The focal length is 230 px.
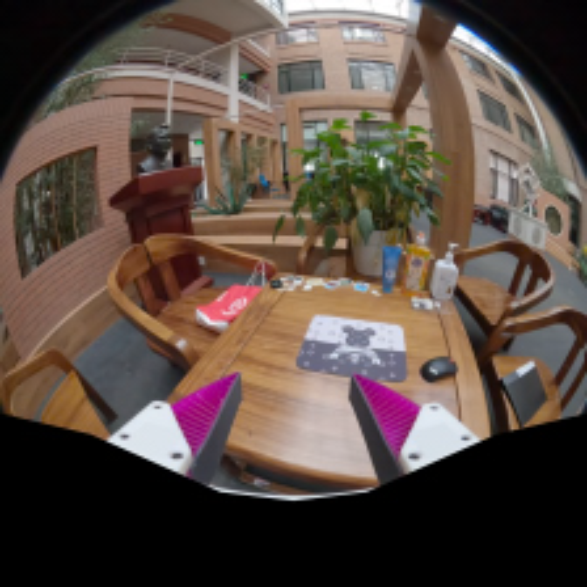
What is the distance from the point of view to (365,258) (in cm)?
115.5

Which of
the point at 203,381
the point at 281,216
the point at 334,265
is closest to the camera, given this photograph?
the point at 203,381

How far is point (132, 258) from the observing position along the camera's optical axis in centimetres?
85.9

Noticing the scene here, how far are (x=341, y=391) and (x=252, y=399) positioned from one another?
18.0cm

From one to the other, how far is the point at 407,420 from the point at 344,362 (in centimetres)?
41.9

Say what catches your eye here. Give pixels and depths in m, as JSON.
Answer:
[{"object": "wooden table", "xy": [289, 420], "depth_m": 0.375}, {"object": "potted plant", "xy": [368, 179], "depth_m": 0.975}]

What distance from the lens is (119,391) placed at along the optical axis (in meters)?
0.98

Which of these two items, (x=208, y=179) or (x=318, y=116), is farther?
(x=318, y=116)

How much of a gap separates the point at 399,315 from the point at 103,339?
209.2 centimetres

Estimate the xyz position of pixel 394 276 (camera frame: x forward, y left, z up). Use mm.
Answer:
(729, -342, 56)

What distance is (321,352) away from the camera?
1.731 ft

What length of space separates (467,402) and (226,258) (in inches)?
44.82

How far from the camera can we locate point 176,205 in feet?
4.96

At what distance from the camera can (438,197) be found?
4.732ft

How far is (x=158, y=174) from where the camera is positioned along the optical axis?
1161mm

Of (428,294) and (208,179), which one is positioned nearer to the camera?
(428,294)

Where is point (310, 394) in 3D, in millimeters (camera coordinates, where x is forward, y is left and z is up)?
(426, -33, -202)

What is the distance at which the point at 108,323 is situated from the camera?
150.7 cm
